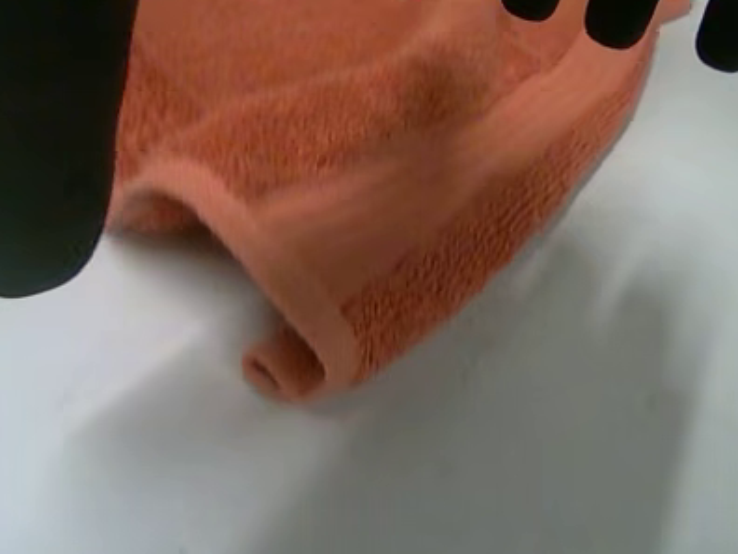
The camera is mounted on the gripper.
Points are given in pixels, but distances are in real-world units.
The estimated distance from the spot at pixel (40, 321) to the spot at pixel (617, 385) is 133 mm.
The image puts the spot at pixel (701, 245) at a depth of 231 mm.
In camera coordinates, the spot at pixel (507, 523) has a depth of 144 mm.
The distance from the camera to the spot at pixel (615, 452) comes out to 162 mm.
